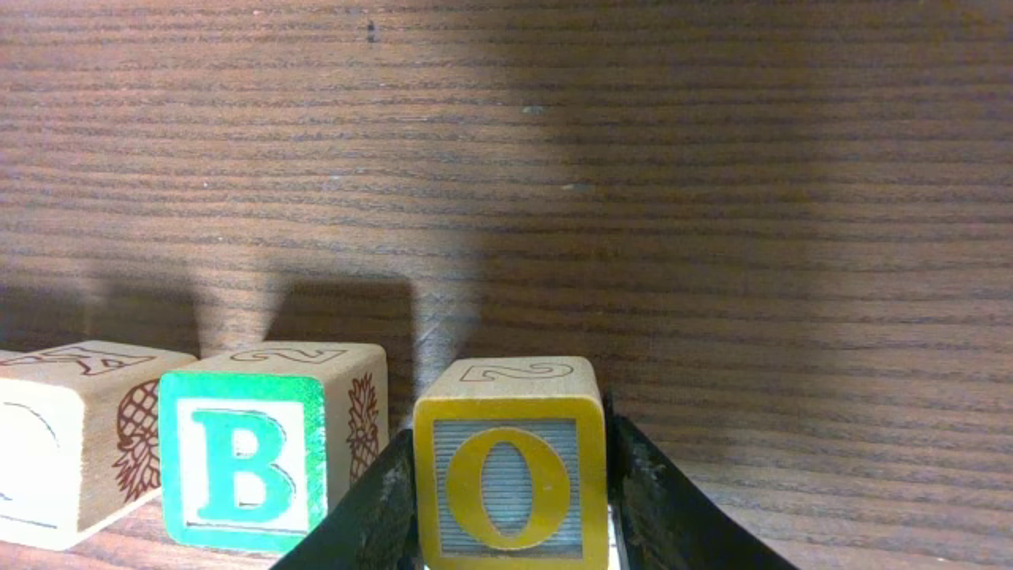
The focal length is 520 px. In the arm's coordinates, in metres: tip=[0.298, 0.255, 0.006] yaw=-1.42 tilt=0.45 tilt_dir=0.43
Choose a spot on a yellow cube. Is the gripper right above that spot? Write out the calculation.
Yellow cube: at (508, 412)
Spot straight below the gripper: (500, 471)
Gap right in the image ≈ 0.003 m
Gap up in the image ≈ 0.015 m
Image right, in the arm's axes = (cos(yaw), sin(yaw)) = (cos(-1.42), sin(-1.42)) = (0.150, -0.989)
Image up, in the arm's axes = (-sin(yaw), cos(yaw)) = (0.989, 0.150)
Move = gap right × image right + gap up × image up = 0.003 × (0.150, -0.989) + 0.015 × (0.989, 0.150) = (0.015, -0.001) m
New position = tip + move = (0.298, 0.255) + (0.015, -0.001) = (0.313, 0.254) m
Length of the move = √(0.015² + (-0.001)²) = 0.015 m
Lined up (within 0.02 m)? 0.015 < 0.02, so yes
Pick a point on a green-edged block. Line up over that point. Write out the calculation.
Green-edged block: at (241, 420)
Spot straight below the gripper: (500, 471)
Gap right in the image ≈ -0.041 m
Gap up in the image ≈ 0.011 m
Image right, in the arm's axes = (cos(yaw), sin(yaw)) = (cos(-1.42), sin(-1.42)) = (0.150, -0.989)
Image up, in the arm's axes = (-sin(yaw), cos(yaw)) = (0.989, 0.150)
Move = gap right × image right + gap up × image up = -0.041 × (0.150, -0.989) + 0.011 × (0.989, 0.150) = (0.005, 0.042) m
New position = tip + move = (0.298, 0.255) + (0.005, 0.042) = (0.303, 0.297) m
Length of the move = √(0.005² + 0.042²) = 0.042 m
Lined up before the move (within 0.02 m)? 0.042 ≥ 0.02, so no
